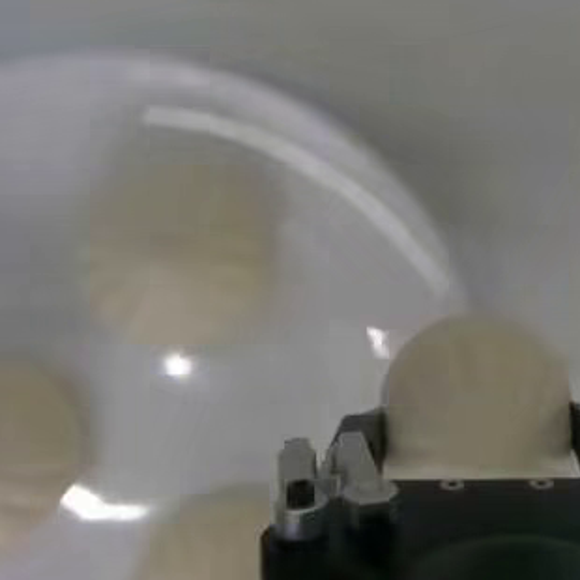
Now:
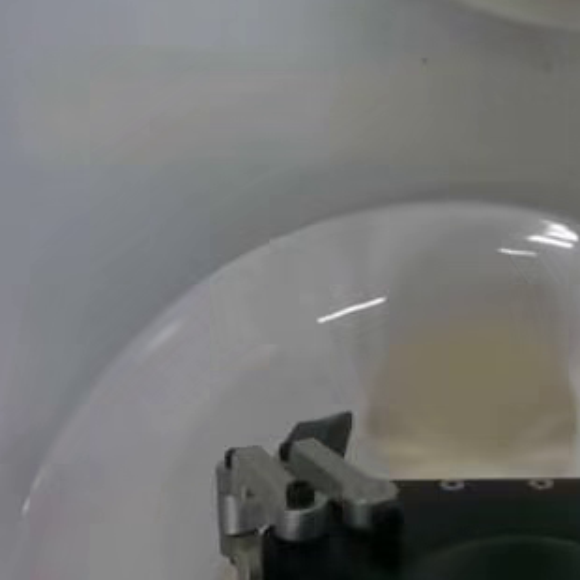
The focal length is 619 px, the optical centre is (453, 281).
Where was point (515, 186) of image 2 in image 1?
[247, 61]
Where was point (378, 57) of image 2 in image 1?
out of view
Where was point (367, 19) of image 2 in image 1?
out of view
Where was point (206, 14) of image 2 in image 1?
out of view
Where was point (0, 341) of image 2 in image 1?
out of view
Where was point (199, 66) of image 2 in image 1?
out of view
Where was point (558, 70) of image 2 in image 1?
out of view
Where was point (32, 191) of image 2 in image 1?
out of view
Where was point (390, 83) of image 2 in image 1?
out of view
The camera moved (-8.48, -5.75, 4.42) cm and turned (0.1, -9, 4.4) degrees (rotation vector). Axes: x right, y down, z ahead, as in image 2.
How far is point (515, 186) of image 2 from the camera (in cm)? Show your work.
In image 1: (247, 61)
Lens distortion: small
Without the rotation = (247, 61) rotated by (-0.1, 9, -4.4) degrees = (335, 83)
Disparity in x = 335 - 515 = -180 px
Pixels from centre = 335 - 453 = -118 px
Depth = (focal length · move right - pixels from centre · move ahead) / disparity = (619 · (-8.48) - (-118) · 4.42) / (-180) = (-5249.12 - (-521.56)) / (-180) = -4727.56 / (-180) = 26.3 cm
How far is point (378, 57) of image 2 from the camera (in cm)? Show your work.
In image 1: out of view, so can't triangulate
Estimated depth ≈ 24.9 cm
